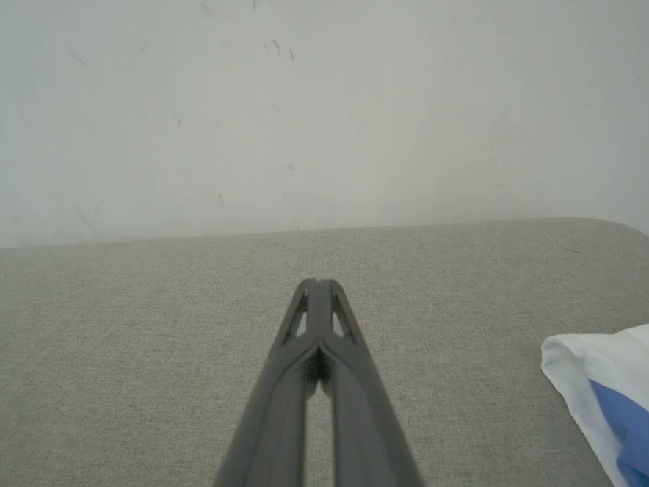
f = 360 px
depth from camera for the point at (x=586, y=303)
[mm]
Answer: 307
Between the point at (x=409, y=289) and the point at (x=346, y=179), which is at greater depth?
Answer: point at (x=346, y=179)
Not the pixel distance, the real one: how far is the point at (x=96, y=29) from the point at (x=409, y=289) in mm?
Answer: 519
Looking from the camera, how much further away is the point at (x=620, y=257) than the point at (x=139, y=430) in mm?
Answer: 133
